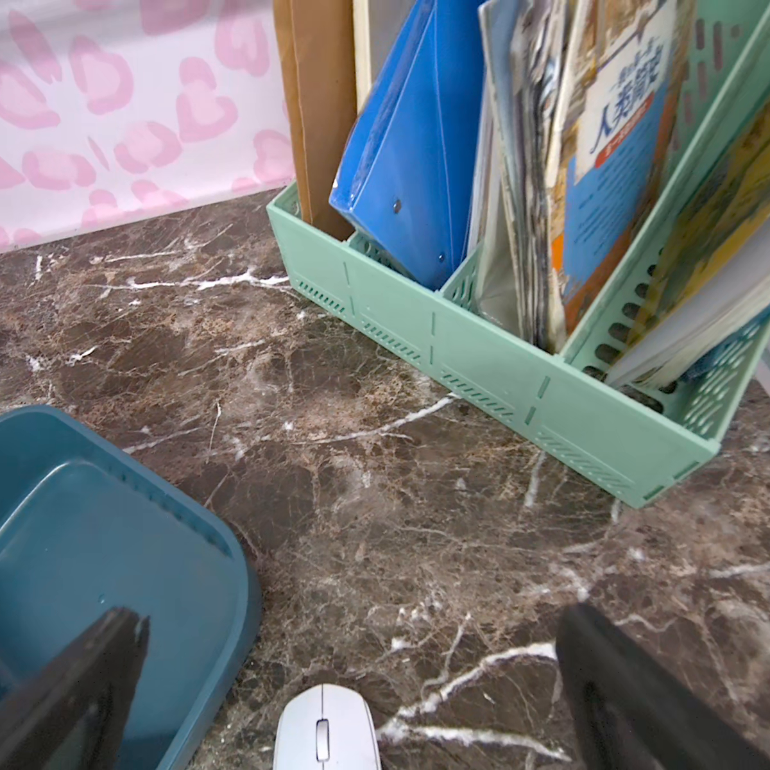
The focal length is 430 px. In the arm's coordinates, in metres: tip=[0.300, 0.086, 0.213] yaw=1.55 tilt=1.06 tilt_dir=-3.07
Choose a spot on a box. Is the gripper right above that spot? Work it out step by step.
Box: pixel (45, 586)
Where the gripper would land: (399, 672)
Offset right in the image ≈ -0.254 m
Offset up in the image ≈ 0.049 m
Image right, in the arm's axes = (cos(yaw), sin(yaw)) = (cos(1.55), sin(1.55)) = (0.021, 1.000)
Image up, in the arm's axes = (-sin(yaw), cos(yaw)) = (-1.000, 0.021)
Move = offset right · image right + offset up · image up = -0.254 · (0.021, 1.000) + 0.049 · (-1.000, 0.021) = (-0.054, -0.253) m
Target = tip + move = (0.300, 0.086) + (-0.054, -0.253) = (0.246, -0.167) m
Length of the move = √((-0.054)² + (-0.253)²) = 0.259 m
Lined up (within 0.02 m)? 0.259 ≥ 0.02, so no
